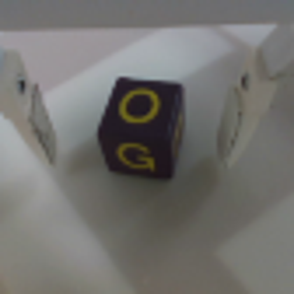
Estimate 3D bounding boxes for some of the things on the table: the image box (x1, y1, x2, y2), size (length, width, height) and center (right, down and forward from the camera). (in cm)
dark purple letter cube: [98, 77, 186, 178]; [3.8, 3.6, 3.6]; [-0.1, -0.8, 18.9] cm

